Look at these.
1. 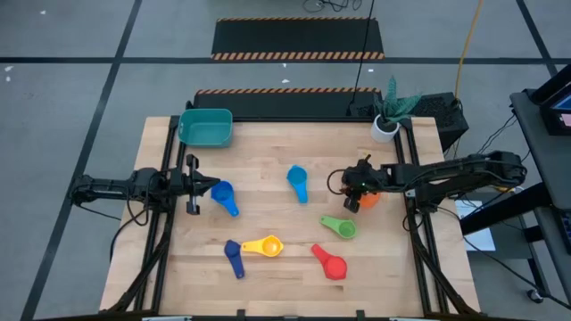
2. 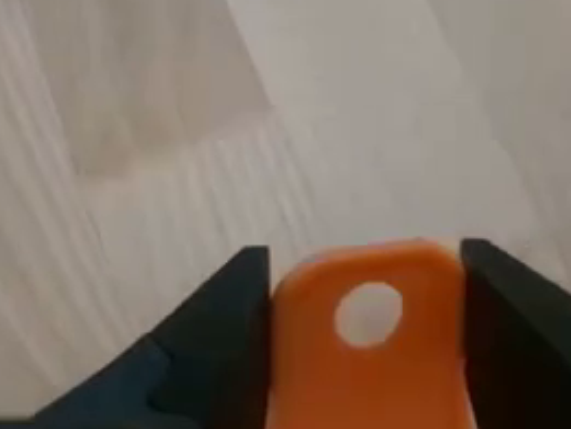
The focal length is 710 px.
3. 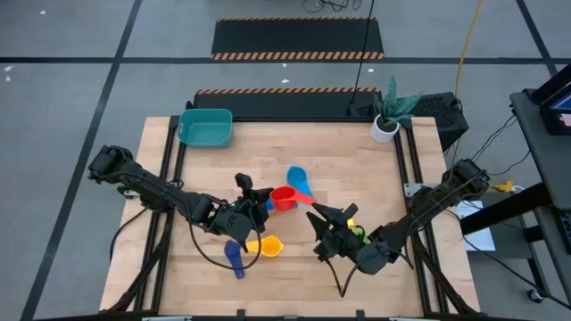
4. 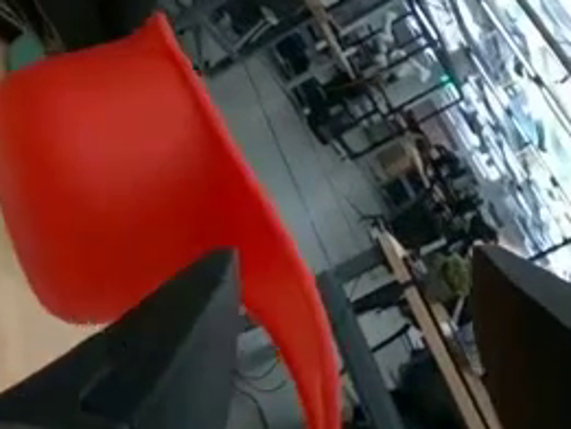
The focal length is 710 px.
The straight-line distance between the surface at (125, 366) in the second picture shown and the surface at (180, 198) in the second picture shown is 9.3 centimeters.
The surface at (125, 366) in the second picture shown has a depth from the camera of 6.9 centimeters.
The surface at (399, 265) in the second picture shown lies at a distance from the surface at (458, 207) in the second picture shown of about 6.1 centimeters.
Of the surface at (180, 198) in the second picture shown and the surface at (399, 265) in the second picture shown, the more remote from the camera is the surface at (180, 198) in the second picture shown.
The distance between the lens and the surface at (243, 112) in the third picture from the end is 16.3 centimeters.
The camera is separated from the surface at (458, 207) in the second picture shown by 15.9 centimeters.
